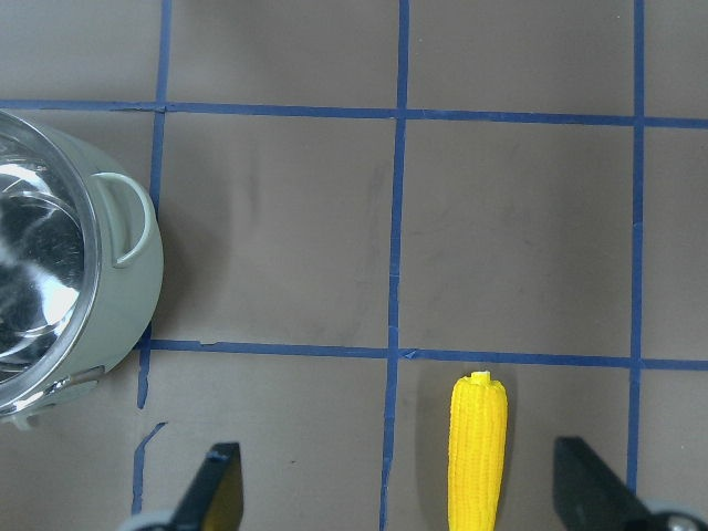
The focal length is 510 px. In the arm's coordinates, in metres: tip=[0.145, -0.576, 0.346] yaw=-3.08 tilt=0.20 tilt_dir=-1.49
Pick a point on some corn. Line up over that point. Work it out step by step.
Corn: at (478, 409)
Spot straight below the gripper: (374, 359)
Error right in the image ≈ 0.091 m
Error up in the image ≈ -0.042 m
Image right, in the arm's axes = (cos(yaw), sin(yaw)) = (cos(-3.08), sin(-3.08)) = (-0.998, -0.062)
Image up, in the arm's axes = (-sin(yaw), cos(yaw)) = (0.062, -0.998)
Move = error right · image right + error up · image up = 0.091 · (-0.998, -0.062) + (-0.042) · (0.062, -0.998) = (-0.093, 0.036) m
Goal = tip + move = (0.145, -0.576) + (-0.093, 0.036) = (0.052, -0.540) m
Distance to move = √((-0.093)² + 0.036²) = 0.100 m
Lined up before the move (within 0.02 m)? 0.100 ≥ 0.02, so no
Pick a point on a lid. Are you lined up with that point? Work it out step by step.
Lid: at (45, 207)
Spot straight below the gripper: (374, 359)
Error right in the image ≈ -0.294 m
Error up in the image ≈ 0.145 m
Image right, in the arm's axes = (cos(yaw), sin(yaw)) = (cos(-3.08), sin(-3.08)) = (-0.998, -0.062)
Image up, in the arm's axes = (-sin(yaw), cos(yaw)) = (0.062, -0.998)
Move = error right · image right + error up · image up = -0.294 · (-0.998, -0.062) + 0.145 · (0.062, -0.998) = (0.302, -0.126) m
Goal = tip + move = (0.145, -0.576) + (0.302, -0.126) = (0.447, -0.702) m
Distance to move = √(0.302² + (-0.126)²) = 0.327 m
Lined up (within 0.02 m)? 0.327 ≥ 0.02, so no
